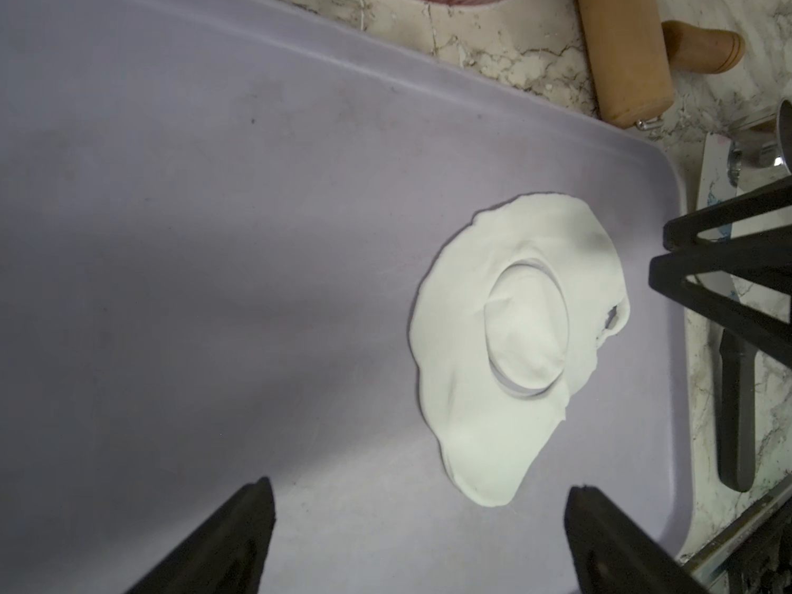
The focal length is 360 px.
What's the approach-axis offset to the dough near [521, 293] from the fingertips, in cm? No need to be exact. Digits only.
11
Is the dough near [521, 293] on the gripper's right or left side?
right
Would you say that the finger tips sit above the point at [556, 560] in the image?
yes
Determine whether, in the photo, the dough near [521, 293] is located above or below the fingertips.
above
